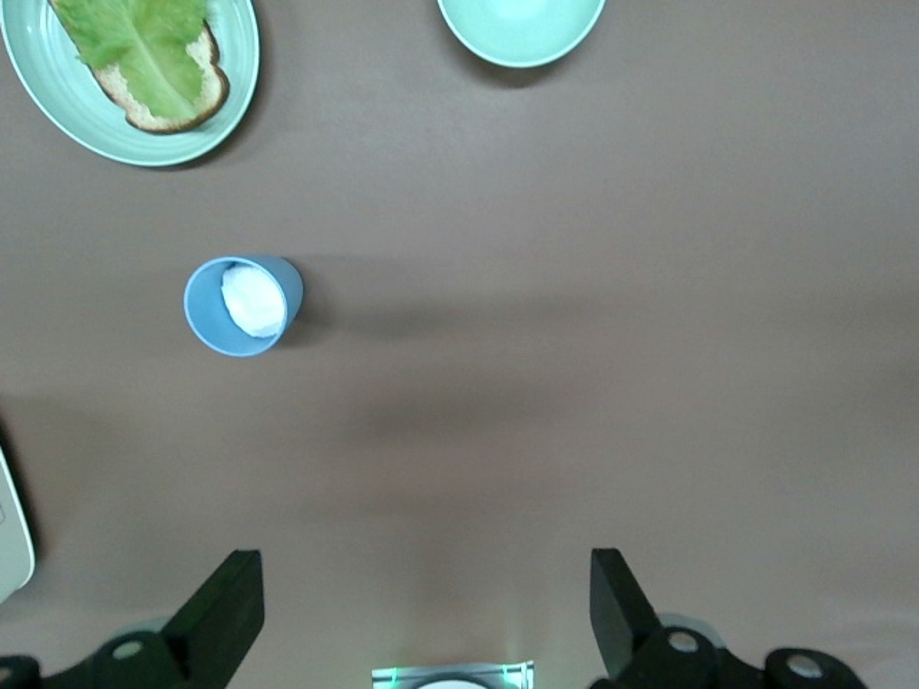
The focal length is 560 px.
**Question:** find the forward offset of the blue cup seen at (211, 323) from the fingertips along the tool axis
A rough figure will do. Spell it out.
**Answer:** Two hundred ninety-eight millimetres

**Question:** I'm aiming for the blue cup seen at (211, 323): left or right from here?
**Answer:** Left

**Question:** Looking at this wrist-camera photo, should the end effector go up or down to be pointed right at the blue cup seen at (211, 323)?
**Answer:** Up

